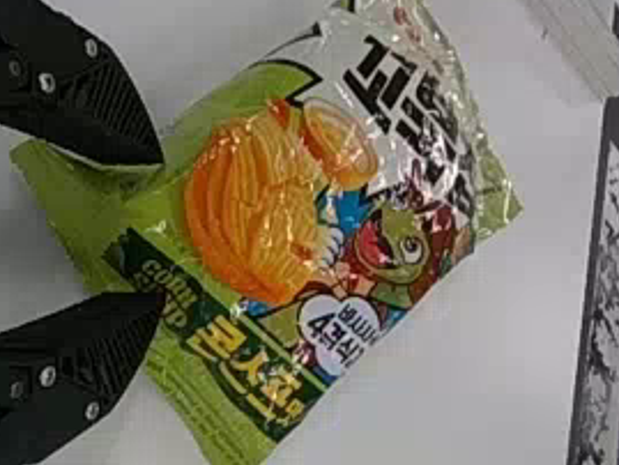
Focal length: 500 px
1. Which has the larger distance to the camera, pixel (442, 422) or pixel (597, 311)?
pixel (597, 311)
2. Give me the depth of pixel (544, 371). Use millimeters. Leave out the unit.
426
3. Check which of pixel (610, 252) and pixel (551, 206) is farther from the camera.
pixel (610, 252)
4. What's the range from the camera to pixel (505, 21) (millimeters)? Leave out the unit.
439
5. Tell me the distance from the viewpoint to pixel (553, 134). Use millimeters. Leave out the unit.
475
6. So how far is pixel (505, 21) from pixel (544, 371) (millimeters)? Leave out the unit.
310
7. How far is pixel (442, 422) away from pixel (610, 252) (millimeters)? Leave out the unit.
2414
